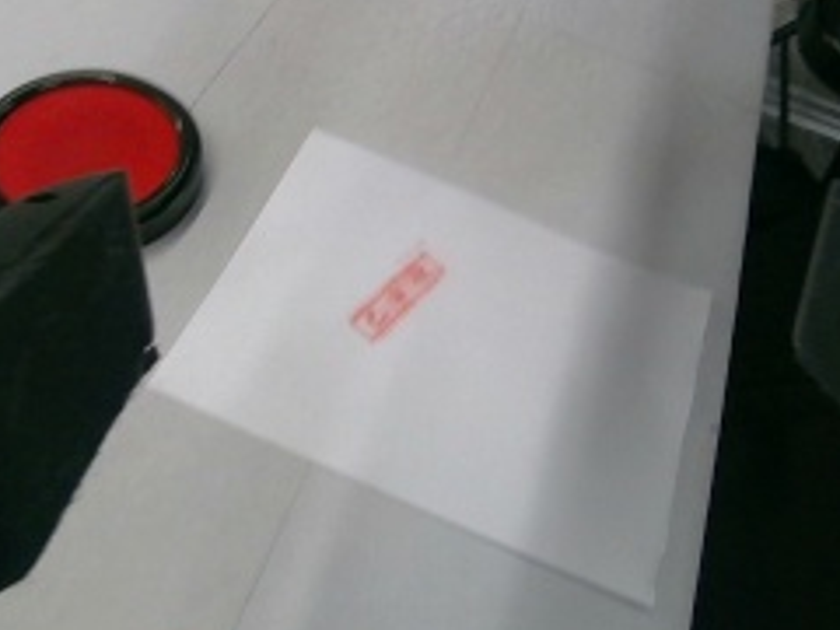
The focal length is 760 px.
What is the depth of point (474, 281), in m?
0.245
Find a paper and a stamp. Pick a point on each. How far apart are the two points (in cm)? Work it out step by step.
Paper: at (446, 351), depth ≈ 23.0 cm
Stamp: at (411, 285), depth ≈ 24.1 cm
Gap across the image ≈ 2.3 cm
Depth gap = 24.1 - 23.0 = 1.1 cm
Straight-line distance = √(gap across the image² + depth gap²) = √(2.3² + 1.1²) = 2.5 cm
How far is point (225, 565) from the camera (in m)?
0.189
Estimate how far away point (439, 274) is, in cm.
24.5
